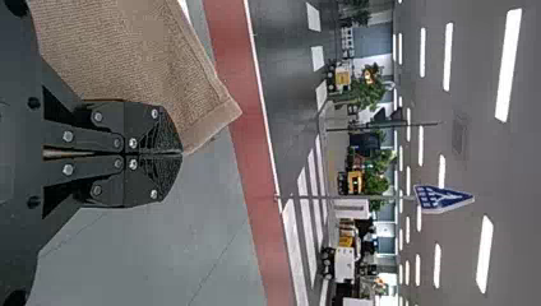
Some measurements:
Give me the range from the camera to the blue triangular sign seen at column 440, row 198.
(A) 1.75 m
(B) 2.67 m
(B) 2.67 m

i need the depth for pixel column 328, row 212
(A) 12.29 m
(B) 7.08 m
(B) 7.08 m

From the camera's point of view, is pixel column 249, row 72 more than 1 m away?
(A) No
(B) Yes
(B) Yes

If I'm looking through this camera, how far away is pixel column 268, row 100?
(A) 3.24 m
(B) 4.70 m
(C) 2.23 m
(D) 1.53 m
(A) 3.24 m

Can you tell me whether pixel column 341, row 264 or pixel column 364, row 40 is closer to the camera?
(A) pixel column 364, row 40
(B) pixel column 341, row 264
(B) pixel column 341, row 264

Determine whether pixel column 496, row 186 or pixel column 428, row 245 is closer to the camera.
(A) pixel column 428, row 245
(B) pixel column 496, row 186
(B) pixel column 496, row 186

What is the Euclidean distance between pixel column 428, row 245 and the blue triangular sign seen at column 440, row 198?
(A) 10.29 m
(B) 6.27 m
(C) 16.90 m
(B) 6.27 m

